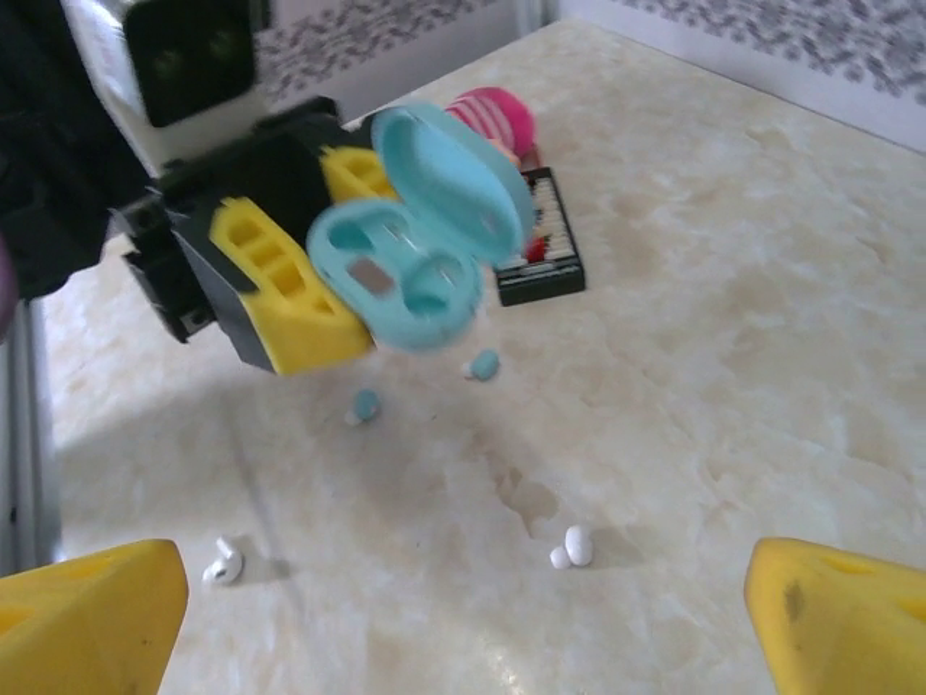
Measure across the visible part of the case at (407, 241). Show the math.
True span ~ 6.1 cm
Opposite edges: (357, 314), (481, 137)
Span in the image = sqrt((481 - 357)**2 + (314 - 137)**2) = 216 px
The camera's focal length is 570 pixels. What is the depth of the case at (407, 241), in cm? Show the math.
Depth = focal length * true span / span in the image = 570 * 6.1 / 216 = 16.1 cm
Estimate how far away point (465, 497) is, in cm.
35.0
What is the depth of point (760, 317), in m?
0.388
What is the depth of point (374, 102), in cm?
73.1
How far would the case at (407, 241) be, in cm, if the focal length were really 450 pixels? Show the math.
Depth = focal length * true span / span in the image = 450 * 6.1 / 216 = 12.7 cm
